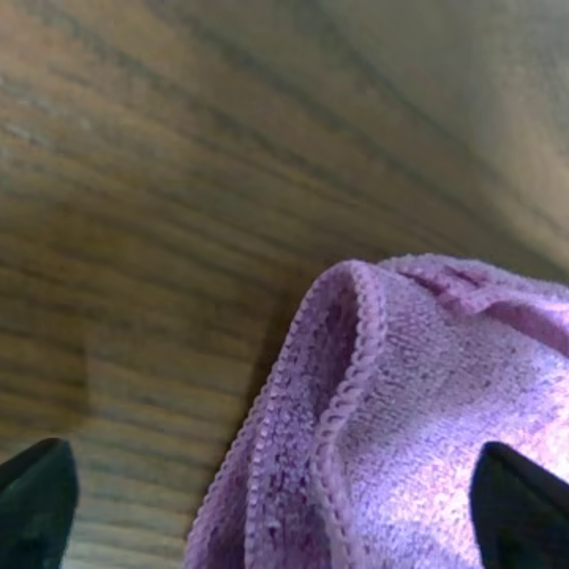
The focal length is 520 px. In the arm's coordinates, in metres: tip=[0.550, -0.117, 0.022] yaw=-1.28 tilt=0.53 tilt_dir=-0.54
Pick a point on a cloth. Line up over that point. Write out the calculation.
Cloth: at (446, 356)
Spot straight below the gripper: (217, 416)
Offset right in the picture ≈ 0.053 m
Offset up in the picture ≈ 0.013 m
Picture right, in the arm's axes = (cos(yaw), sin(yaw)) = (cos(-1.28), sin(-1.28)) = (0.287, -0.958)
Picture up, in the arm's axes = (-sin(yaw), cos(yaw)) = (0.958, 0.287)
Move = offset right × picture right + offset up × picture up = 0.053 × (0.287, -0.958) + 0.013 × (0.958, 0.287) = (0.028, -0.047) m
Target = tip + move = (0.550, -0.117) + (0.028, -0.047) = (0.578, -0.164) m
Distance to move = √(0.028² + (-0.047)²) = 0.055 m
Already lined up (within 0.02 m)? 0.055 ≥ 0.02, so no
